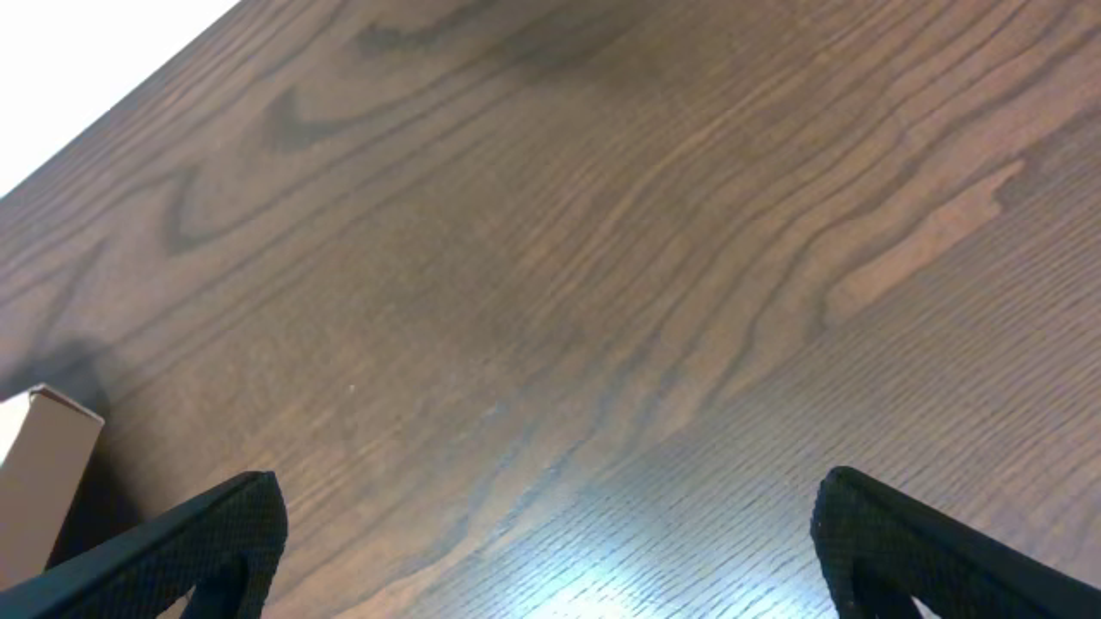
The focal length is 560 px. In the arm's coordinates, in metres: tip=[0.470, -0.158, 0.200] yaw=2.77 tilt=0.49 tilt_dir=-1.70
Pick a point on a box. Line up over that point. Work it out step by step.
Box: at (52, 429)
Spot straight below the gripper: (595, 390)
Error right in the image ~ -0.296 m
Error up in the image ~ -0.024 m
Image right, in the arm's axes = (cos(yaw), sin(yaw)) = (cos(2.77), sin(2.77)) = (-0.932, 0.363)
Image up, in the arm's axes = (-sin(yaw), cos(yaw)) = (-0.363, -0.932)
Move = error right * image right + error up * image up = -0.296 * (-0.932, 0.363) + (-0.024) * (-0.363, -0.932) = (0.285, -0.085) m
New position = tip + move = (0.470, -0.158) + (0.285, -0.085) = (0.755, -0.243) m
Length of the move = sqrt(0.285**2 + (-0.085)**2) = 0.297 m
Lined up before the move (within 0.02 m)? 0.297 >= 0.02, so no
